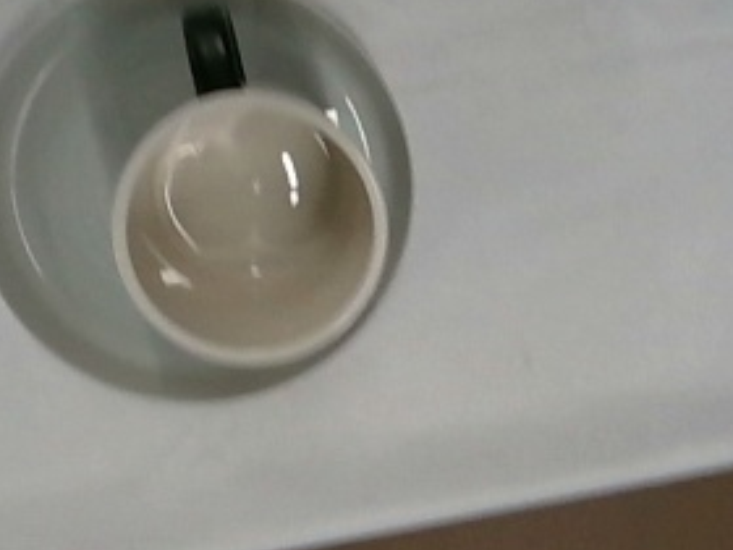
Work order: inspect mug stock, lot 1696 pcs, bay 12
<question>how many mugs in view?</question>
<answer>Just one</answer>
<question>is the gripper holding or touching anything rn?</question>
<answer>No gripper is visible in the photo, and nothing is seen being held.</answer>
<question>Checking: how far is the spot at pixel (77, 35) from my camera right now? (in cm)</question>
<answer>40.8 centimeters</answer>
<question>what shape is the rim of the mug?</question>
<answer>The mug's rim is round.</answer>
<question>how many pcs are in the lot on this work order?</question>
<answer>The lot is 1696 pcs.</answer>
